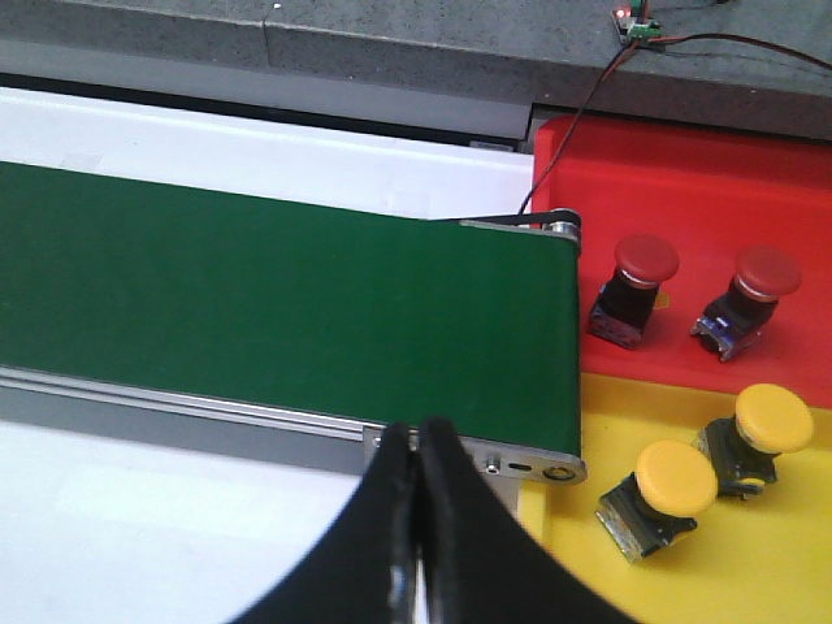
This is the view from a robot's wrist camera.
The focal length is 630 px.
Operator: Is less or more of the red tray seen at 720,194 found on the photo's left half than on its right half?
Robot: less
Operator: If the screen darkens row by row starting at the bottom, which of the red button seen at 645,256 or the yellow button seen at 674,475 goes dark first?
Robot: the yellow button
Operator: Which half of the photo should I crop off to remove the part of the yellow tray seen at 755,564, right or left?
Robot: right
